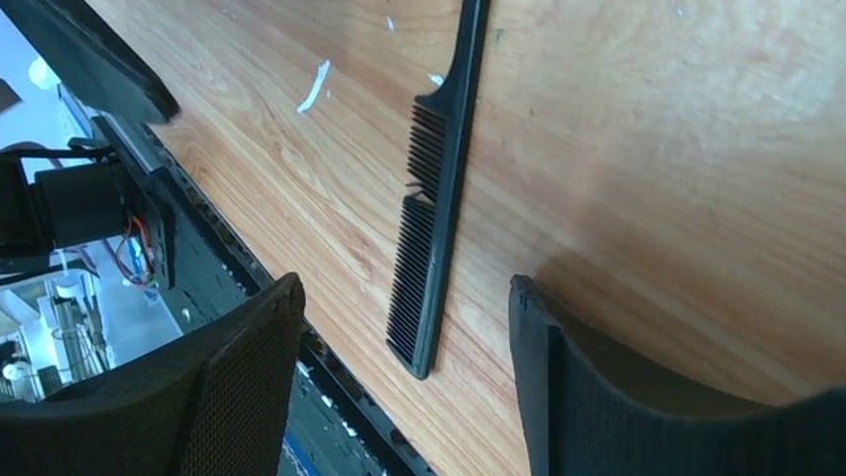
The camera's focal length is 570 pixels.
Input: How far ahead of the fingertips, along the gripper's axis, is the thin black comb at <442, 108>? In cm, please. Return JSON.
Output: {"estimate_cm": 4.3}
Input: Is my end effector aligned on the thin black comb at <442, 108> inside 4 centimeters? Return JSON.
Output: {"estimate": true}
